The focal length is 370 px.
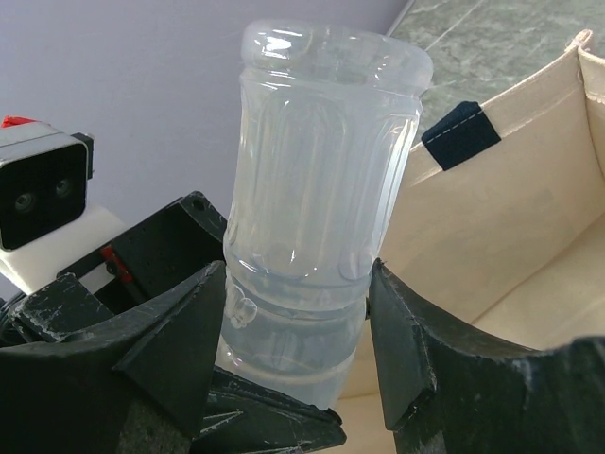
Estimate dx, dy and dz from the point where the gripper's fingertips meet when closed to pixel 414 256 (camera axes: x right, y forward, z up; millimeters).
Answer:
(94, 164, -8)

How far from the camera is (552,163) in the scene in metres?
0.246

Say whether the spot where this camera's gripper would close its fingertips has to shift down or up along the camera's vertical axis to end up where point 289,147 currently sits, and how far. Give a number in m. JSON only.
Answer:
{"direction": "up", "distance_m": 0.043}

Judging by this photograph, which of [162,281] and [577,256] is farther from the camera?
[577,256]

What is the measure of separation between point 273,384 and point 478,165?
0.611 ft

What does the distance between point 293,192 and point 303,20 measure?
541 mm

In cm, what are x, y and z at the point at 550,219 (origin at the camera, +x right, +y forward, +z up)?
(20.3, 31.0, 0.4)

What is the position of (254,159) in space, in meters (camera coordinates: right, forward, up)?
(-0.018, 0.122, 0.022)

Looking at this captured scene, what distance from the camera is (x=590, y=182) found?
0.286 m

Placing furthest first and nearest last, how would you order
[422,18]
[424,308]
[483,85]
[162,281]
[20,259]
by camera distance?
[422,18] > [483,85] > [162,281] > [20,259] > [424,308]

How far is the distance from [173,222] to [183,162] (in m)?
0.421

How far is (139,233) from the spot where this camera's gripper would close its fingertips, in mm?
89

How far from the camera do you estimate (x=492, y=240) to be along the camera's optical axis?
318 millimetres

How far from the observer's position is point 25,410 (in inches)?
1.24

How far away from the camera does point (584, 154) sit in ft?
0.808

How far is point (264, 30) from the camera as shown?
0.107 metres

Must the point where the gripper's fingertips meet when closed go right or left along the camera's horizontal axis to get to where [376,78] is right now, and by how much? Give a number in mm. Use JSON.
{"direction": "right", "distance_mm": 25}

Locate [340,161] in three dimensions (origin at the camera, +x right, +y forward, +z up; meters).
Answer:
(0.010, 0.117, 0.020)

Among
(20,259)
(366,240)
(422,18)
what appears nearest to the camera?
(366,240)

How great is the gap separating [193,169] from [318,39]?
0.541 meters

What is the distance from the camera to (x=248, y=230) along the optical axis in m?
0.128

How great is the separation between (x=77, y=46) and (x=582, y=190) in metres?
0.547

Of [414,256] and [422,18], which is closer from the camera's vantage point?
[414,256]

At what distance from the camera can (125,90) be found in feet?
1.606

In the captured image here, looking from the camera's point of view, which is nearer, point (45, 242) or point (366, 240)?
point (366, 240)

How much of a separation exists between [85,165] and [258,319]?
0.369 feet

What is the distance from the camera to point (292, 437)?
0.445 ft
